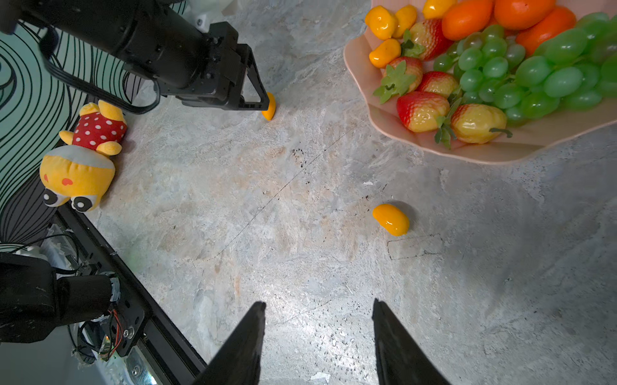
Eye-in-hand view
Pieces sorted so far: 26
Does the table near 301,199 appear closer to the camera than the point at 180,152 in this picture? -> Yes
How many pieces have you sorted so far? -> You have sorted 26 pieces so far.
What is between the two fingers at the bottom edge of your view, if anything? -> Nothing, they're empty.
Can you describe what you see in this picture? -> A pink dish of strawberries, green grapes and orange and yellow fruit sits on a grey mottled surface, with small yellow fruits lying outside it, a yellow plush toy to the left, and black robot parts around the edges.
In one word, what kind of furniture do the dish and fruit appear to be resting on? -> Table
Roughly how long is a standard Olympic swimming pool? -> 50 metres
